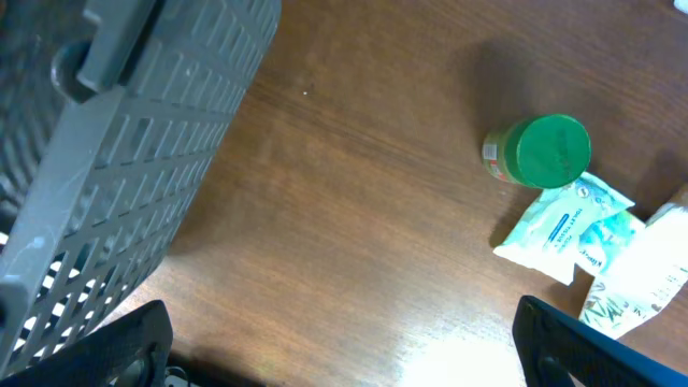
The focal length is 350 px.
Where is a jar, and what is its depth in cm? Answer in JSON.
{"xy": [543, 152], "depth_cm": 30.5}
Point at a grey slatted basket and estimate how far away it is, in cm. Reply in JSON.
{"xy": [109, 152], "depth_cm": 16.3}
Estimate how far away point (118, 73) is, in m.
0.14
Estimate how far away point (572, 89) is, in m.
0.38
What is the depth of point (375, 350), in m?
0.42
